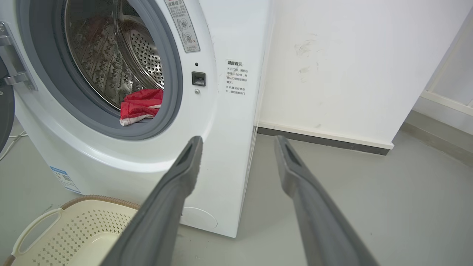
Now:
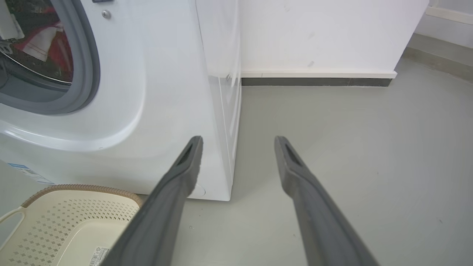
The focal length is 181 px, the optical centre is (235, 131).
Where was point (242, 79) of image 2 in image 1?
[258, 128]
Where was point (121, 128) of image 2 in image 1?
[170, 158]
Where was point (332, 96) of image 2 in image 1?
[335, 156]
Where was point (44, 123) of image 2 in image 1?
[106, 143]
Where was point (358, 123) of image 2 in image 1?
[356, 185]
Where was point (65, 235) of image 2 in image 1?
[82, 242]
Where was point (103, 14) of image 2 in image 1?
[195, 91]
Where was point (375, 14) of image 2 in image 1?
[376, 96]
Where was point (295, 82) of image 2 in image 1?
[303, 138]
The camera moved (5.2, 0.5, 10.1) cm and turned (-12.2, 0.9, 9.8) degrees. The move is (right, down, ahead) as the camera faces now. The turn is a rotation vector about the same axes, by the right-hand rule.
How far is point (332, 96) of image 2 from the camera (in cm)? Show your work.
In image 1: (335, 156)
Lens distortion: small
With the camera's turn undone = (335, 156) rotated by (12.2, -0.9, -9.8) degrees = (331, 100)
Parallax in y = 100 − 96 = 4 px, too small to triangulate
Estimated depth ≈ 79.3 cm
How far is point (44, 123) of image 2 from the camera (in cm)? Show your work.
In image 1: (106, 143)
Lens distortion: too large to triangulate
Estimated depth ≈ 33.7 cm
